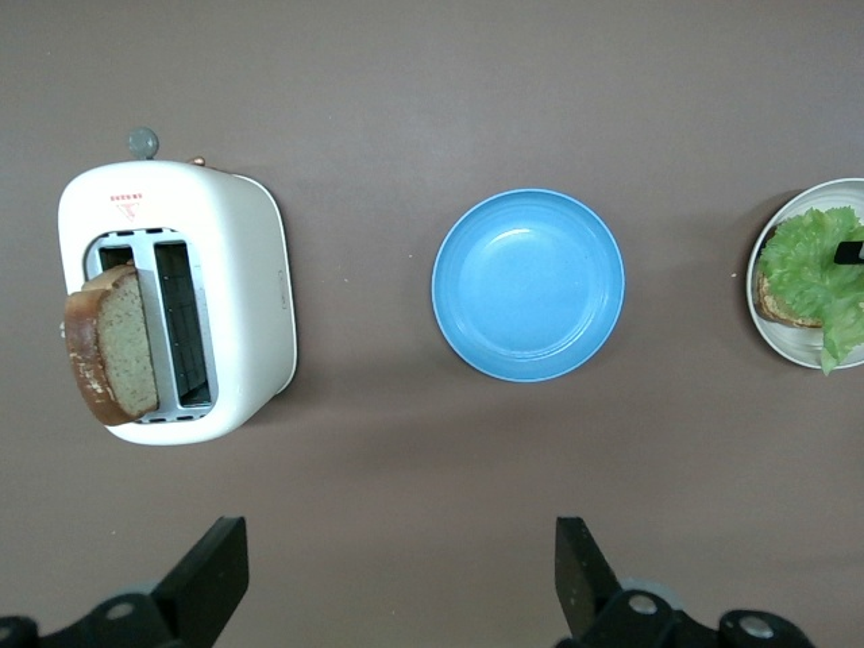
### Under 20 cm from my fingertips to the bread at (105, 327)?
no

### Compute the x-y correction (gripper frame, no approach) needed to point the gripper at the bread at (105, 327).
left by 21.0 cm; up by 4.8 cm

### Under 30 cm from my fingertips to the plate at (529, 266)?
no

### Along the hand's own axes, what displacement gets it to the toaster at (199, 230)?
left by 16.6 cm; up by 11.6 cm; forward by 23.4 cm

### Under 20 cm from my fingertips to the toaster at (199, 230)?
no

